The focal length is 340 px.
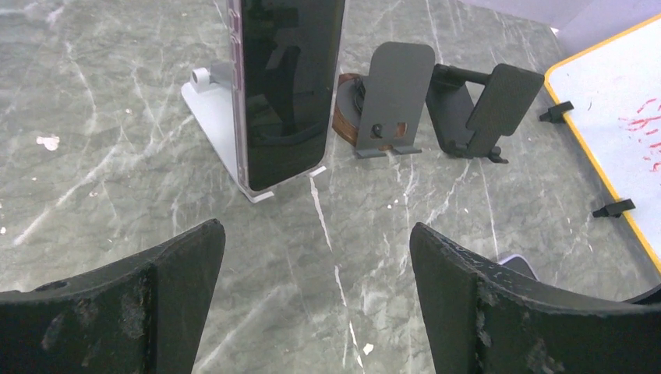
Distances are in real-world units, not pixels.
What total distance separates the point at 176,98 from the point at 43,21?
111 mm

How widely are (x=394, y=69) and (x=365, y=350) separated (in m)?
0.224

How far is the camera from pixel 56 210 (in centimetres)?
20.5

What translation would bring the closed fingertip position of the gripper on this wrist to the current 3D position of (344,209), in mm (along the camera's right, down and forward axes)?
(19, 0, 138)

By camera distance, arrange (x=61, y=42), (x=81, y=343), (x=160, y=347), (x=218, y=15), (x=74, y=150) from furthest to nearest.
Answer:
(x=218, y=15), (x=61, y=42), (x=74, y=150), (x=160, y=347), (x=81, y=343)

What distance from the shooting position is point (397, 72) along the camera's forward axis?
0.946ft

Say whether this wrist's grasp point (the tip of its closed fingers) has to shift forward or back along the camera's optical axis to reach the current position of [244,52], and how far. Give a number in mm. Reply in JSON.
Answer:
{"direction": "forward", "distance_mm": 21}

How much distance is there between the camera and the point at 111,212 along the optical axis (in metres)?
0.217

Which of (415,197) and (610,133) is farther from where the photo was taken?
(610,133)

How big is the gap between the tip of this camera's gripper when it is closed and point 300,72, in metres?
0.103

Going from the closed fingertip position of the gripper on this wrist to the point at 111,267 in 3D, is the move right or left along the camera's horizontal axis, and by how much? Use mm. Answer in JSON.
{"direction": "left", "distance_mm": 55}

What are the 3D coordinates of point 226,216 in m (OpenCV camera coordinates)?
(-0.075, 0.020, 0.245)

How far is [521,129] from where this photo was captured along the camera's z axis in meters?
0.456

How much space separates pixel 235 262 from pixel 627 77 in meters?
0.549

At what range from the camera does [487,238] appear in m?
0.339

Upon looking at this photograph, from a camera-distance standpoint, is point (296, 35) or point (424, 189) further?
point (424, 189)

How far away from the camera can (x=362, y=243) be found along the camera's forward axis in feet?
0.918

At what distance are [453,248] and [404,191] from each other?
0.712 feet

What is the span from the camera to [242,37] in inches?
6.47

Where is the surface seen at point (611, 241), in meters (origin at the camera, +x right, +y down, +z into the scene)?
(0.358, 0.067, 0.423)

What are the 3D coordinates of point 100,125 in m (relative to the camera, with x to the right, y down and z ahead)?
(-0.164, -0.046, 0.238)

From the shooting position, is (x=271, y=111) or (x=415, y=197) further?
(x=415, y=197)

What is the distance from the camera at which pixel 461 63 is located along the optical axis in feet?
1.540

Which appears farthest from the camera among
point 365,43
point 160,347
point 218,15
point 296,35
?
point 365,43

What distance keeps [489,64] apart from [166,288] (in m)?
0.541

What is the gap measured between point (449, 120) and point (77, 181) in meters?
0.353

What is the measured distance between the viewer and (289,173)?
9.77 inches
